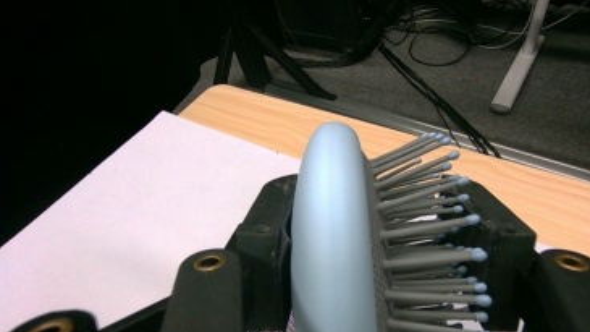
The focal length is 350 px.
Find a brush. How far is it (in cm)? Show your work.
Pixel: (387, 295)
Opposite edges: (293, 249), (484, 249)
Apparent span = 484 - 293 = 191 px
Real span ≈ 4.1 cm
Depth = focal length · real span / apparent span = 350 · 4.1 / 191 = 7.5 cm
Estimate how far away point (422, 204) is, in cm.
9.2
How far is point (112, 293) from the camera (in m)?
0.317
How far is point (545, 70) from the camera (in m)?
1.402
